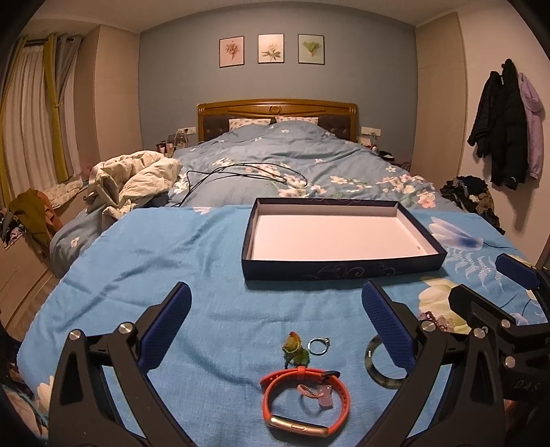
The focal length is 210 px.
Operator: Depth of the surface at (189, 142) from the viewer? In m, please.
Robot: 2.360m
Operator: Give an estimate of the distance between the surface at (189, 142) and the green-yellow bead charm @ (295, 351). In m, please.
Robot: 2.702m
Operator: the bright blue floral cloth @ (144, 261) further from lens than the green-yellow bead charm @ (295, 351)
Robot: Yes
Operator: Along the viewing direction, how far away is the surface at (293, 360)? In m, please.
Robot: 0.158m
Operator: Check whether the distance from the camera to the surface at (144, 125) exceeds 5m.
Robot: No
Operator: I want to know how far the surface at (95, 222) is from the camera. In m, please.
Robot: 0.573m
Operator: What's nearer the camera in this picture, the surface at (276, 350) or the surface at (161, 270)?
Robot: The surface at (276, 350)
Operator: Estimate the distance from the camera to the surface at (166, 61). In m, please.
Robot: 1.806m
